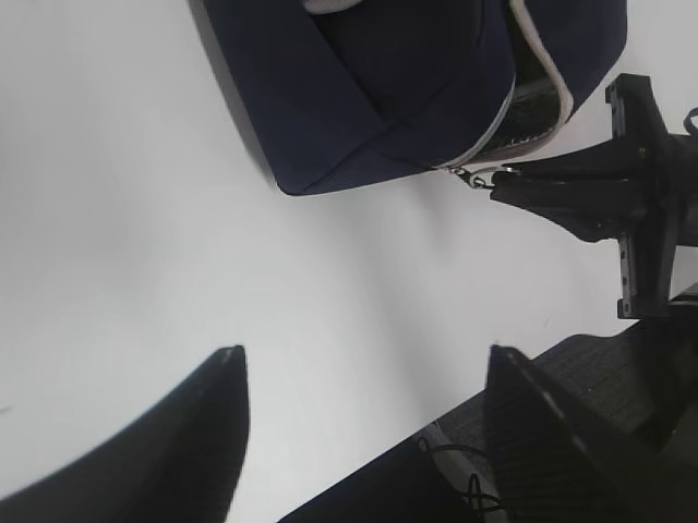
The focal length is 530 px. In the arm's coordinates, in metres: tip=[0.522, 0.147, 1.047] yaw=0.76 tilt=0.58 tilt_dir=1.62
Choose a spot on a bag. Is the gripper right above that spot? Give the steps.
Bag: pixel (381, 88)
Where the gripper would land: (196, 310)
Gap right in the picture: about 0.075 m
Gap up in the picture: about 0.125 m
Picture right, in the arm's axes = (cos(yaw), sin(yaw)) = (cos(0.76), sin(0.76)) = (0.725, 0.689)
Picture up, in the arm's axes = (-sin(yaw), cos(yaw)) = (-0.689, 0.725)
Move = gap right * picture right + gap up * picture up = 0.075 * (0.725, 0.689) + 0.125 * (-0.689, 0.725) = (-0.032, 0.142) m
Target = tip + move = (0.522, 0.147) + (-0.032, 0.142) = (0.490, 0.289) m
Length of the move = sqrt((-0.032)^2 + 0.142^2) = 0.146 m
Lined up (within 0.02 m)? 0.146 >= 0.02, so no
